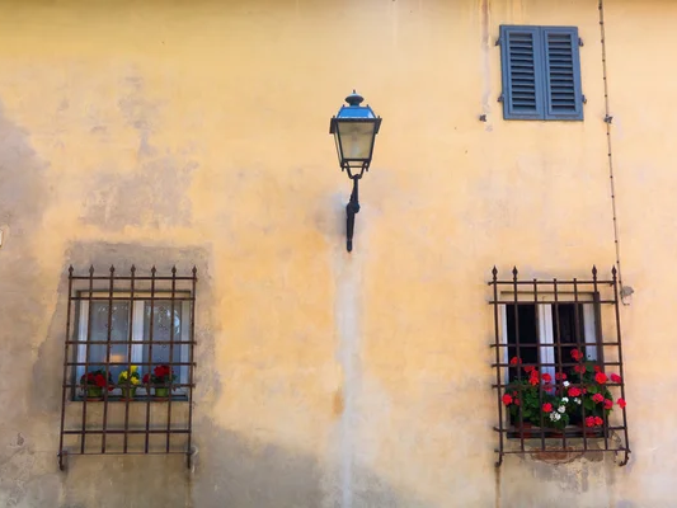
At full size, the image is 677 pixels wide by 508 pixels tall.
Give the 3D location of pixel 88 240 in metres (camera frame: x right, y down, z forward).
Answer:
(-2.05, -0.11, 5.65)

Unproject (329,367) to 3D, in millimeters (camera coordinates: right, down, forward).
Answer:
(-73, 923, 5628)

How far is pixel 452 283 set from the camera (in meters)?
5.79

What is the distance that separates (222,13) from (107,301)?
2672 millimetres

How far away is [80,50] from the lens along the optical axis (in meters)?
5.91

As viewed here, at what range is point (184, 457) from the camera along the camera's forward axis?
5.43 m

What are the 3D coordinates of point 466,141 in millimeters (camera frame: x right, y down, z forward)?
(1104, -968, 5989)

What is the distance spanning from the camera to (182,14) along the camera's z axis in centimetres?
600

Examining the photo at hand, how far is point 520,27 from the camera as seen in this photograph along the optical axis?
6185mm

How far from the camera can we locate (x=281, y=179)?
229 inches

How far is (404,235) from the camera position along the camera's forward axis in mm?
5831

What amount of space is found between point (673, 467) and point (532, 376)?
143cm

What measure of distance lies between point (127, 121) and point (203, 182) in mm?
840

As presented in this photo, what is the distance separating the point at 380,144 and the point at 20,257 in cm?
312

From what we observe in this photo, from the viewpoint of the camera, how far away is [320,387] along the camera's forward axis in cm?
560

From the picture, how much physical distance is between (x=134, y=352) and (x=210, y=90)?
2298 mm

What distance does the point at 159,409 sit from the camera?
18.0ft

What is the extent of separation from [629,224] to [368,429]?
2.81 meters
